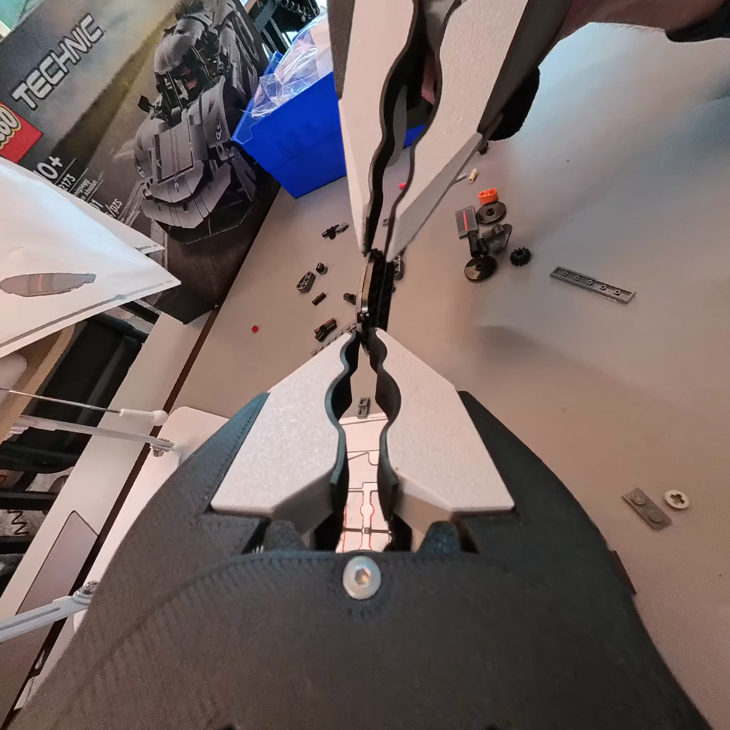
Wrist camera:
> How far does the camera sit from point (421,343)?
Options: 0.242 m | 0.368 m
0.242 m
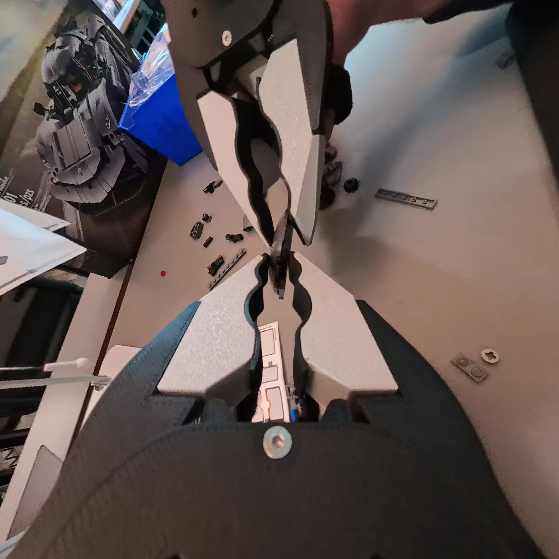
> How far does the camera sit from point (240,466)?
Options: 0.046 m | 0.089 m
0.046 m
